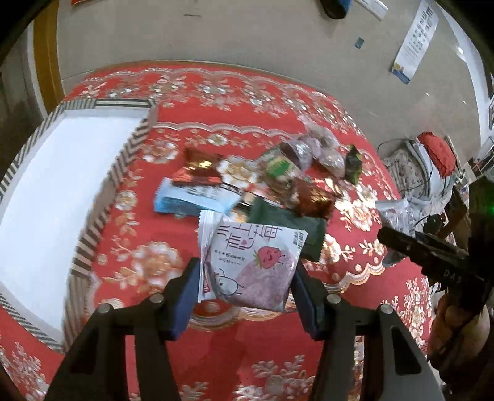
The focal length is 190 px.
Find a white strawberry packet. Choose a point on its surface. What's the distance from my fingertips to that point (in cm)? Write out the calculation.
Where the fingertips would meet: at (244, 261), depth ≈ 13.1 cm
White strawberry packet: at (247, 261), depth ≈ 11.5 cm
Ahead = object depth - fingertip depth = 11.5 - 13.1 = -1.6 cm
Right of the fingertips ≈ 0.2 cm
Down from the fingertips ≈ -0.5 cm
Total distance = √(ahead² + right² + down²) = √((-1.6)² + 0.2² + (-0.5)²) = 1.7 cm
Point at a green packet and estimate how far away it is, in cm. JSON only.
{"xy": [263, 213], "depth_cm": 21.1}
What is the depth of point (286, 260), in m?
0.111
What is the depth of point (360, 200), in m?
0.303
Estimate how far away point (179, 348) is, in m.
0.136
